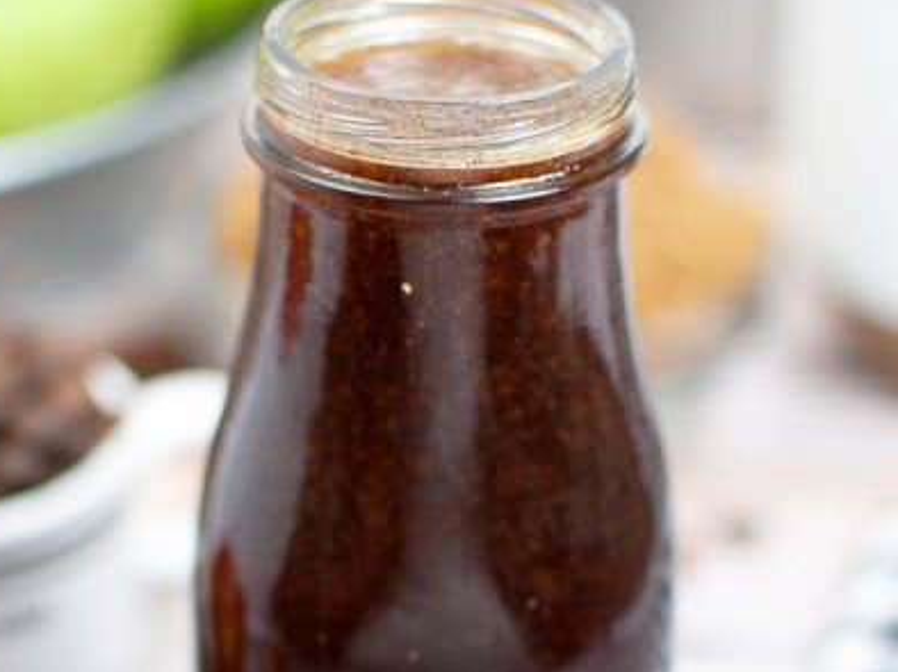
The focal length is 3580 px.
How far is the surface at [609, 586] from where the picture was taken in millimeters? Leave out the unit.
454
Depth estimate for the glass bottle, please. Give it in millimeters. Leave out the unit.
446
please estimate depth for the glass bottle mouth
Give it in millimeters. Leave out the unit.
445
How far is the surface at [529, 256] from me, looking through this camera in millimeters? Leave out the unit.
435
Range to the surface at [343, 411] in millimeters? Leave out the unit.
442
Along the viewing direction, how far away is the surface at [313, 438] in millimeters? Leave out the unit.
446
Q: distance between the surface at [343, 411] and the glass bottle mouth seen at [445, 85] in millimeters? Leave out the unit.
43
